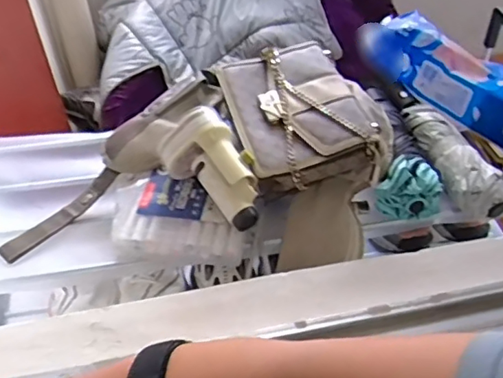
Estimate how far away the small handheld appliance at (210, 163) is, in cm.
66.6
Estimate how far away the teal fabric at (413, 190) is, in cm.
70.1
